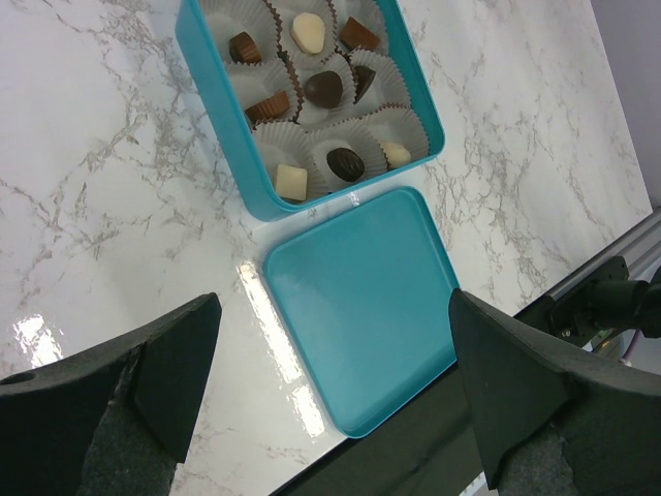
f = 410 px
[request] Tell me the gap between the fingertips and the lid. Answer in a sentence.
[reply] The gap is 23.6 cm.
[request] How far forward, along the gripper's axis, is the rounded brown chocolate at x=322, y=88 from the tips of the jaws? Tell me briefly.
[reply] Approx. 25.6 cm.
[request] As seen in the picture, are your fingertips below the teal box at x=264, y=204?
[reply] Yes.
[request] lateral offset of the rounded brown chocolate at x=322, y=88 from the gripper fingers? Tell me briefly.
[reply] Probably 1.0 cm to the left.
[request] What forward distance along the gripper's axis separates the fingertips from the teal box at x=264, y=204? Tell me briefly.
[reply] Close to 13.8 cm.
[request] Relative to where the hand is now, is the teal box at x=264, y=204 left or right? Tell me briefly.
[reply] Looks like left.
